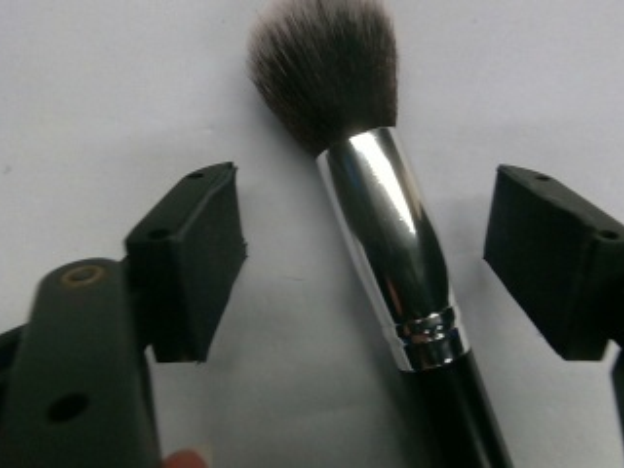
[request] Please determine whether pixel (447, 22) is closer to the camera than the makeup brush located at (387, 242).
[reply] nope
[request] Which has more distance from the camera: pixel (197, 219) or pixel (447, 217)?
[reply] pixel (447, 217)
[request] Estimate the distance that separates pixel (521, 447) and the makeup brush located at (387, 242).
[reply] roughly 2.5 inches
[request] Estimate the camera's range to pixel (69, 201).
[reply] roughly 4.1 inches
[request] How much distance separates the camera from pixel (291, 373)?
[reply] roughly 3.9 inches
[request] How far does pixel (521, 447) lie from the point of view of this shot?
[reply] roughly 3.9 inches
